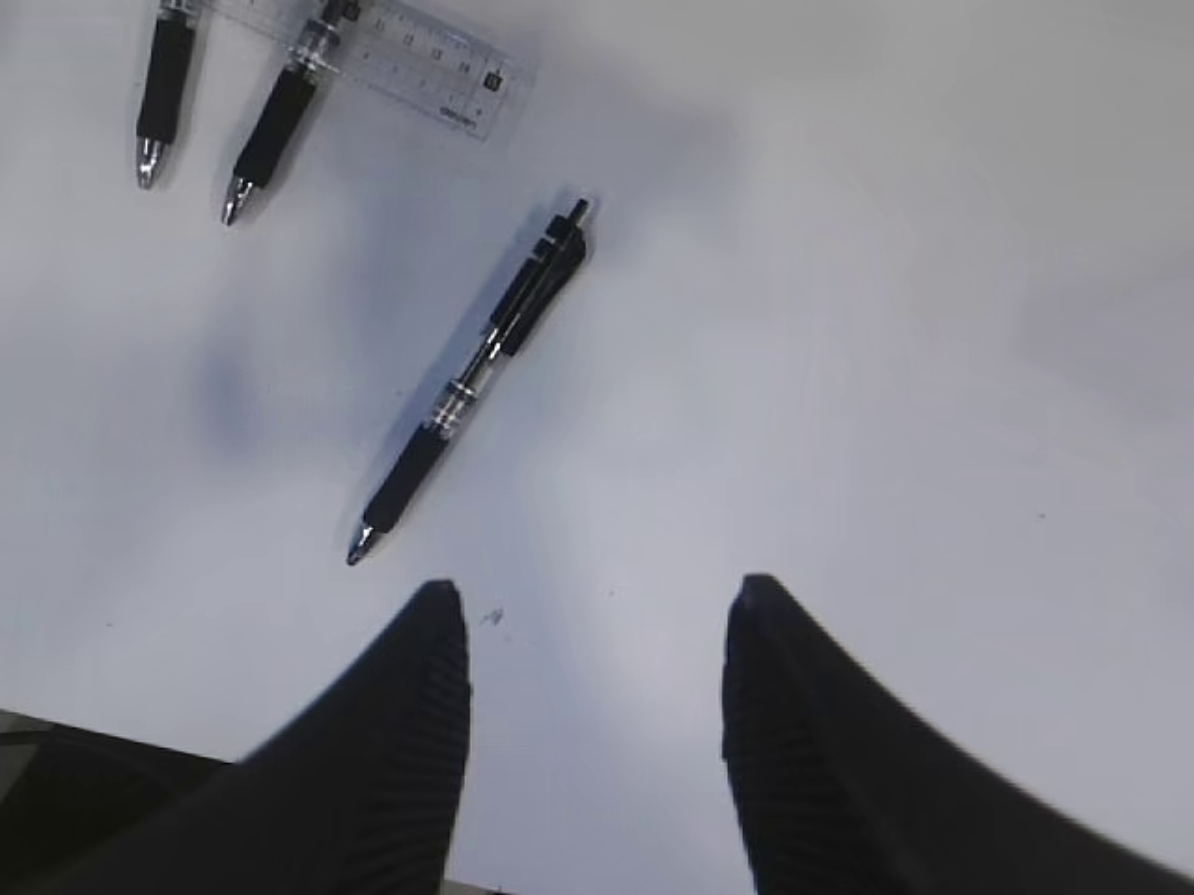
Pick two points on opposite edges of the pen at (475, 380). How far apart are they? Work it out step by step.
Actual span ~ 14.4 cm
Opposite edges: (357, 562), (589, 207)
Span in the image = sqrt((589 - 357)**2 + (562 - 207)**2) = 424 px
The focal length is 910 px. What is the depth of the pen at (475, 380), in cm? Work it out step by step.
Distance = focal length * actual span / span in the image = 910 * 14.4 / 424 = 30.9 cm
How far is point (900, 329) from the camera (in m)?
0.32
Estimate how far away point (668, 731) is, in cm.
32.8
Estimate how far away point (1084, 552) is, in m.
0.33
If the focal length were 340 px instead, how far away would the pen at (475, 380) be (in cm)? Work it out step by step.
Distance = focal length * actual span / span in the image = 340 * 14.4 / 424 = 11.5 cm
